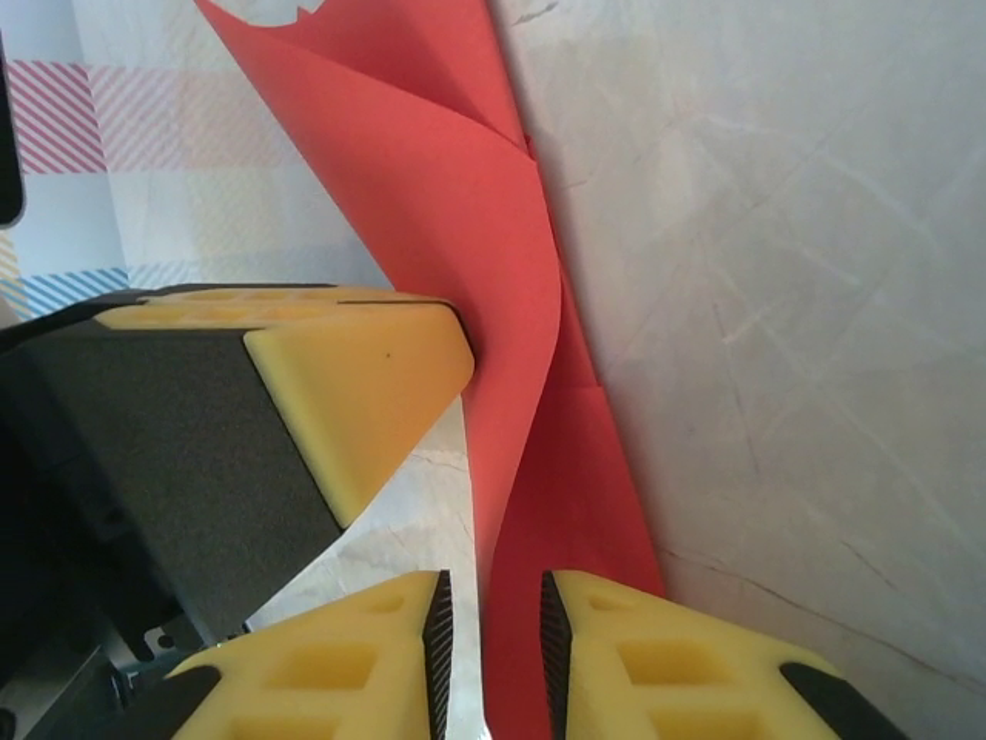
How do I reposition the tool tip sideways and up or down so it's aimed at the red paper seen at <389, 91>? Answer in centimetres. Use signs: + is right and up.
-1.8, 7.0
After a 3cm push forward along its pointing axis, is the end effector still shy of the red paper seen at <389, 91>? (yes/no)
Yes
